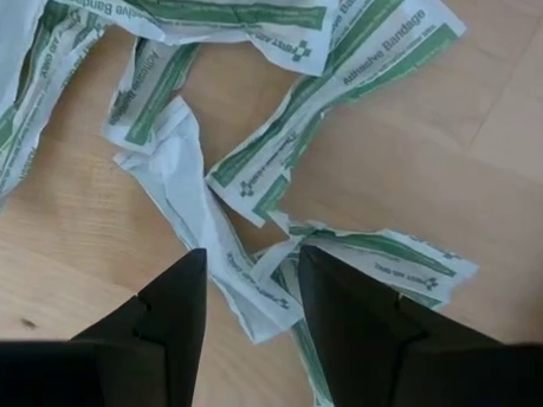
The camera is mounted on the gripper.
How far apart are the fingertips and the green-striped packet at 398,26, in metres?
0.083 m
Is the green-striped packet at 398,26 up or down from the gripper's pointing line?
up
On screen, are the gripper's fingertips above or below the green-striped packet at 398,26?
below
